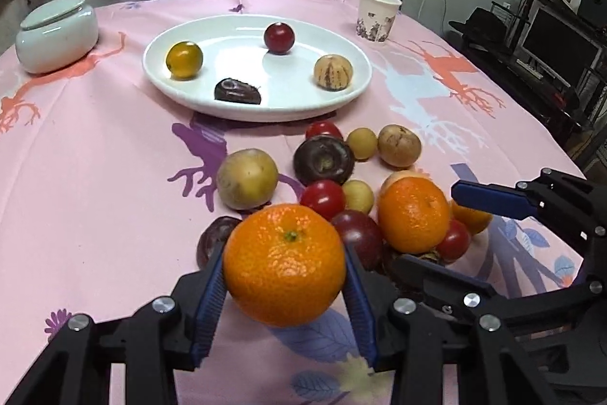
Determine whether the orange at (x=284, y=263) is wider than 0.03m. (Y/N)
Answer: Y
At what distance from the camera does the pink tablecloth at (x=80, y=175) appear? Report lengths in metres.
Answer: 0.195m
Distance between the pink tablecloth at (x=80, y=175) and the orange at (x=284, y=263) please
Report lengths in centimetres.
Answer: 19.3cm
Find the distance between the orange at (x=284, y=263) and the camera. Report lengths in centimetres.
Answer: 9.0cm
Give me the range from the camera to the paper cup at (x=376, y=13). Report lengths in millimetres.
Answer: 392mm
